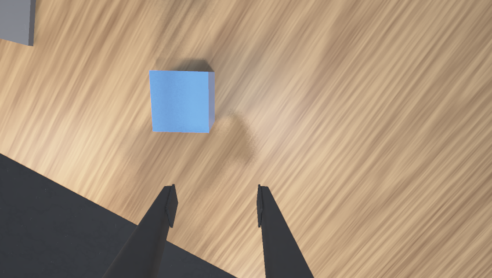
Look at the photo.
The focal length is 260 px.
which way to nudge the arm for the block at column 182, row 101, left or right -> The lateral correction needed for the block at column 182, row 101 is to the left.
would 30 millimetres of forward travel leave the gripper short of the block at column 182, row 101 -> yes
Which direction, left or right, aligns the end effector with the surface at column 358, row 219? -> To bring the tool in line with the surface at column 358, row 219, nudge it right.
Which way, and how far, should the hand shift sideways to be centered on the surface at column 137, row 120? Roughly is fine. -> The lateral shift required before the jaws line up with the surface at column 137, row 120 is 86 millimetres left.
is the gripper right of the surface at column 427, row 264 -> no
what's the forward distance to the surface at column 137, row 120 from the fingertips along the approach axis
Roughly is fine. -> Along the gripper's pointing direction, the surface at column 137, row 120 lies ahead of the fingertips by 114 millimetres.
